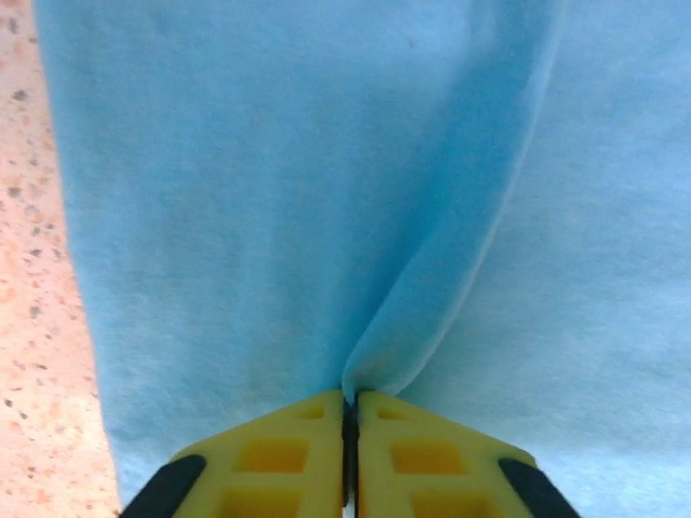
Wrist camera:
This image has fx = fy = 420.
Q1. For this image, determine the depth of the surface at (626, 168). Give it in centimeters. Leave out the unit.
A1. 8.4

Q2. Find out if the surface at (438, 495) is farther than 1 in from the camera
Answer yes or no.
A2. yes

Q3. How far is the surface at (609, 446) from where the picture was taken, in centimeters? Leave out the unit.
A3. 9.1

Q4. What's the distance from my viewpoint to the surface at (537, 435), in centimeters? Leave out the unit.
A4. 9.3

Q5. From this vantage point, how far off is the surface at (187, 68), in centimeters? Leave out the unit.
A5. 9.5

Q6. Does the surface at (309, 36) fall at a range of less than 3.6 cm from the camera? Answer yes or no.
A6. no

